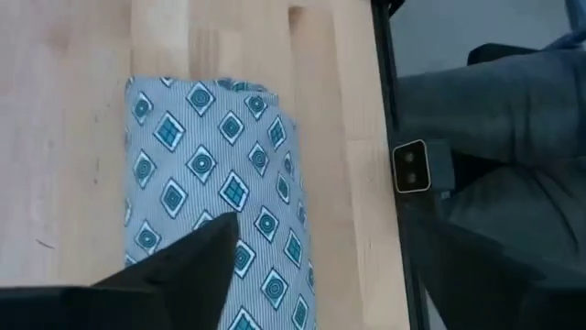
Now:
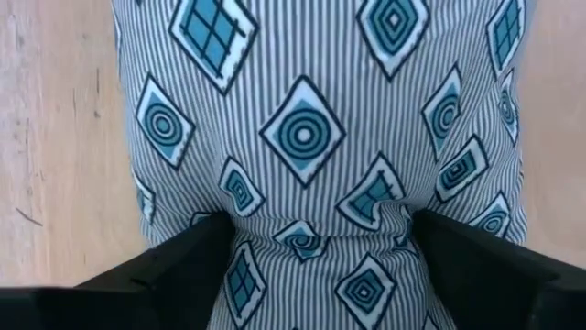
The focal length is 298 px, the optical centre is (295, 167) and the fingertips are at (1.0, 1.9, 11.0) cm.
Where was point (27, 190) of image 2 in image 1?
[44, 227]
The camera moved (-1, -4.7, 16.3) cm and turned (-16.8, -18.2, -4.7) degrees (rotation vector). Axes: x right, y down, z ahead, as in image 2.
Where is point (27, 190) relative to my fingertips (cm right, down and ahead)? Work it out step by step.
Match in image 1: (44, 227)
Lens distortion: small
Corrected for the turn = (44, 227) rotated by (16.8, 18.2, 4.7) degrees = (176, 122)
Shift in x = 176 - 27 = 149 px
Pixels from centre = 176 - 295 = -119 px
Depth = (focal length · move right - pixels from centre · move ahead) / shift = (298 · (-1) - (-119) · 16.3) / 149 = (-298 - (-1939.7)) / 149 = 1641.7 / 149 = 11.0 cm
Right of the camera ≈ -10.1 cm
Down from the camera ≈ 0.9 cm
Offset = (right, down, depth) - fingertips = (-10.1, 0.9, 11.0) - (1.0, 1.9, 11.0) = (-11.1, -1.0, 0.0) cm
Between the fingers? no
